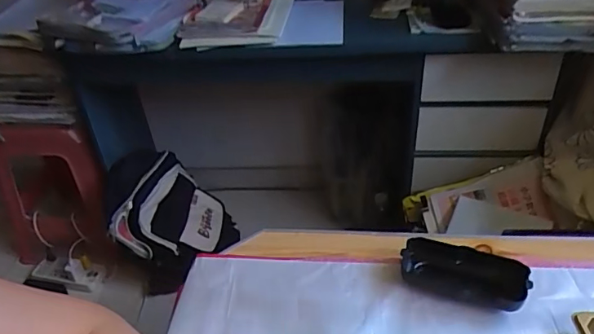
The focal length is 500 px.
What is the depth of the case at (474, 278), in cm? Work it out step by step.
Opposite edges: (401, 258), (532, 287)
Physical size ~ 12.3 cm
Size in pixels = sqrt((532 - 401)**2 + (287 - 258)**2) = 134 px
Distance from the camera = focal length * physical size / size in pixels = 500 * 12.3 / 134 = 45.9 cm
